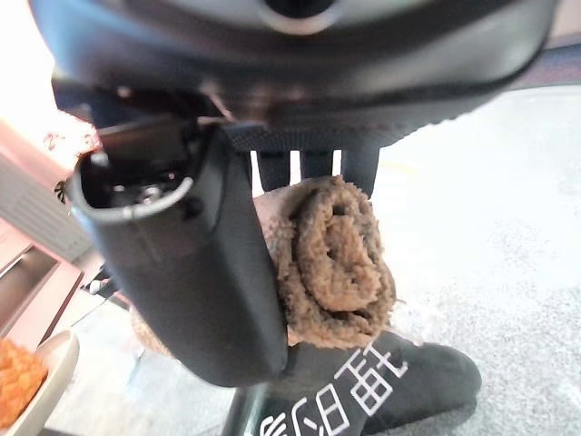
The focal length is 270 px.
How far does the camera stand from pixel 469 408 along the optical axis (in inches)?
14.85

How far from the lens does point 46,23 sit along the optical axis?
41 mm

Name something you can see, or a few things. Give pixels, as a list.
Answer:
- cloth [332,263]

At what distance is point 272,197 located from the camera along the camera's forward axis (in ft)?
0.29

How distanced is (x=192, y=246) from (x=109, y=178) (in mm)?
25

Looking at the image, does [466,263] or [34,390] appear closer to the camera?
[34,390]

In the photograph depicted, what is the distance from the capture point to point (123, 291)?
0.07 m

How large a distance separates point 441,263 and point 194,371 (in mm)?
576

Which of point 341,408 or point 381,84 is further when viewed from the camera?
point 341,408

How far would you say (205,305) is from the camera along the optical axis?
0.227 ft

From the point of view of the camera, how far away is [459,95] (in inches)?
2.08

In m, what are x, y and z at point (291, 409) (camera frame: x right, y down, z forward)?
(0.001, 0.095, 0.143)

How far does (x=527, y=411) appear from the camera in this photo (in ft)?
1.13

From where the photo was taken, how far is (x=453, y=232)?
588 mm

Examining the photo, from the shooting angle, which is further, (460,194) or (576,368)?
(460,194)

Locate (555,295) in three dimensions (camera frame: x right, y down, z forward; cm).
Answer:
(40.0, 10.4, 41.1)

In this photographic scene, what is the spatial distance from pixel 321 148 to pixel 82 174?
0.189 ft

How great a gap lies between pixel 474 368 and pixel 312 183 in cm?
42.1
